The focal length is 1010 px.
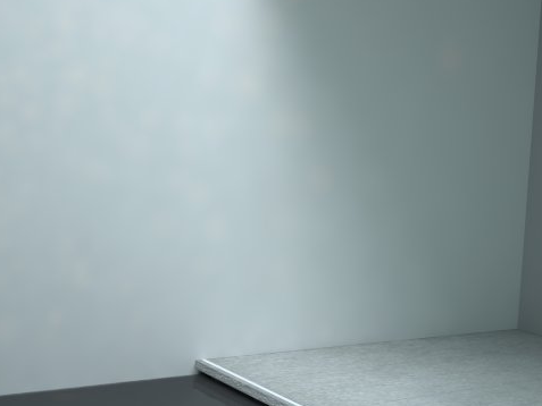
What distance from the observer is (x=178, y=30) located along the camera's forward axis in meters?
4.18

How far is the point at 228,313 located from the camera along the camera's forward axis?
14.7 feet

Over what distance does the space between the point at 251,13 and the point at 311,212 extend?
3.18ft

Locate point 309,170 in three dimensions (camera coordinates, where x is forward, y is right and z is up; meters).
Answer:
(4.64, 0.18, 0.15)

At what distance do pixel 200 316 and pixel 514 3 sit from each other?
2.38m

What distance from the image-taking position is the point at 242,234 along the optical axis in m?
4.48

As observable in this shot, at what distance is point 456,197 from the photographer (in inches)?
204

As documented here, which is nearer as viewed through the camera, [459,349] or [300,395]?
[300,395]

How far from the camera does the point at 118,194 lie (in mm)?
4131

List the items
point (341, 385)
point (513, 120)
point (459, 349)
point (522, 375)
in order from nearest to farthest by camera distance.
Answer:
point (341, 385) → point (522, 375) → point (459, 349) → point (513, 120)

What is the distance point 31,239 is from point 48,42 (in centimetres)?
76

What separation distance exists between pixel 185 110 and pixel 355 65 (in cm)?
93

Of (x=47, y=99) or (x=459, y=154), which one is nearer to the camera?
(x=47, y=99)

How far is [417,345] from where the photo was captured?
4983mm

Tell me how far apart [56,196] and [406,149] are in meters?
1.80

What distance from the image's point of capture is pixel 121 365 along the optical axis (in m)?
4.23

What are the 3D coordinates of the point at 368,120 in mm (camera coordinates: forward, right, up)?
(4801, 469, 394)

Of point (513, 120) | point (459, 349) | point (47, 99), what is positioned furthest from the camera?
point (513, 120)

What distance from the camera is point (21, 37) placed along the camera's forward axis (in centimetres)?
382

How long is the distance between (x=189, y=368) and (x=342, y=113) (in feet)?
4.39

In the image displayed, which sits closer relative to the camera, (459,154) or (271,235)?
(271,235)

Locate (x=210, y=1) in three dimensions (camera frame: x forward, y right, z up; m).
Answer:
(4.25, -0.26, 0.86)

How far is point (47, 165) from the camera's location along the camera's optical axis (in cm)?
395
